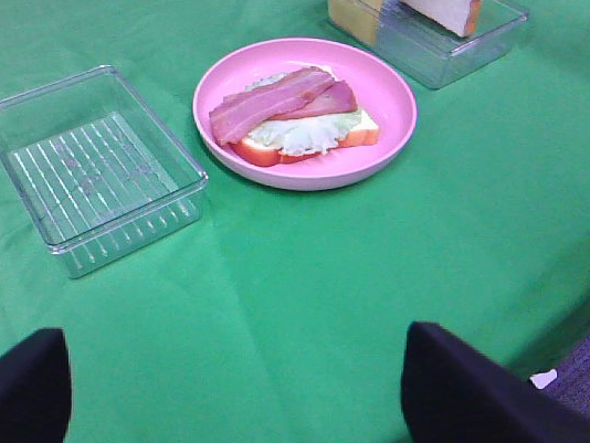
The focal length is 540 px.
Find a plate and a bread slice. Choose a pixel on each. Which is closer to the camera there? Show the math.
Plate: at (380, 88), depth ≈ 55.1 cm
Bread slice: at (449, 1), depth ≈ 62.8 cm
Comparison: 55.1 < 62.8
Closer: plate
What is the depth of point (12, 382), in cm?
9.2
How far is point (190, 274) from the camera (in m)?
0.43
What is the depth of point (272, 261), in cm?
43.7
